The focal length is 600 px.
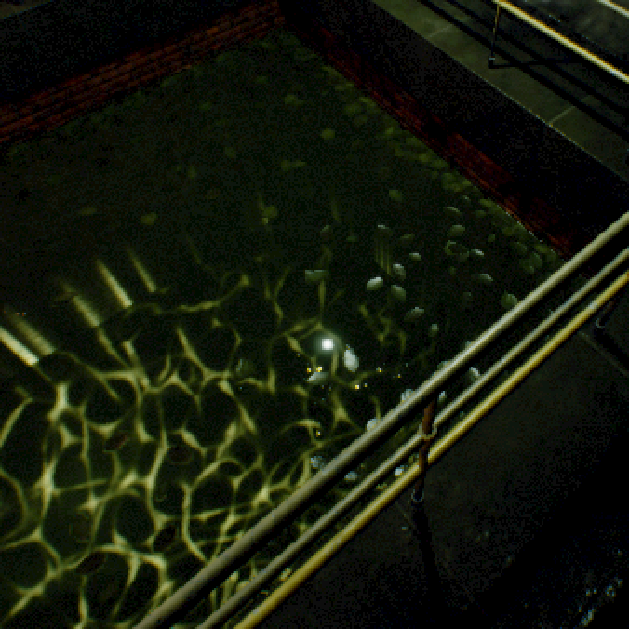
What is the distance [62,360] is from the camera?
26.9ft

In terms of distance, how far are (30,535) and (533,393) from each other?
695 centimetres

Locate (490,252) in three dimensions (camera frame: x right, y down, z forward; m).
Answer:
(1.70, -0.60, 5.53)

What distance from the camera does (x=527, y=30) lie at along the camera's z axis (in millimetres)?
4210

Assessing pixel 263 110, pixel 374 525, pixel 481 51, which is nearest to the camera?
pixel 374 525

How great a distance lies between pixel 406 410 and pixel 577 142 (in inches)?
113

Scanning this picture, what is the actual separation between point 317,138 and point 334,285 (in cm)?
221

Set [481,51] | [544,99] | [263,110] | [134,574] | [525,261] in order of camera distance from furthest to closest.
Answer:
[134,574] → [263,110] → [525,261] → [481,51] → [544,99]

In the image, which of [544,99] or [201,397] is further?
[201,397]

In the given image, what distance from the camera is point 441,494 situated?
276 cm

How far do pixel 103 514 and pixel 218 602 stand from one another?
180 centimetres

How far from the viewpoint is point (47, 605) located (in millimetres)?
7758

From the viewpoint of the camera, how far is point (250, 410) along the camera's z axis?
8.45 metres

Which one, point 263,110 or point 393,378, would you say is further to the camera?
point 393,378

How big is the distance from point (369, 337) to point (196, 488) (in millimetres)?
2779

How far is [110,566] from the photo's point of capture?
25.8ft

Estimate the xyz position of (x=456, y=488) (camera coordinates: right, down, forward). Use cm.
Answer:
(65, 75, 276)

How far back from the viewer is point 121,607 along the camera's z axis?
7613 mm

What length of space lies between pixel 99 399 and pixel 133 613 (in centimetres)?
243

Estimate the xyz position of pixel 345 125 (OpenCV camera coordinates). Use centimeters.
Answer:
(36, -217, 659)

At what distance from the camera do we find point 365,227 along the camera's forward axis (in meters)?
7.94

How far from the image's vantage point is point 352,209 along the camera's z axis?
794 centimetres

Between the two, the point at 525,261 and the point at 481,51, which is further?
the point at 525,261
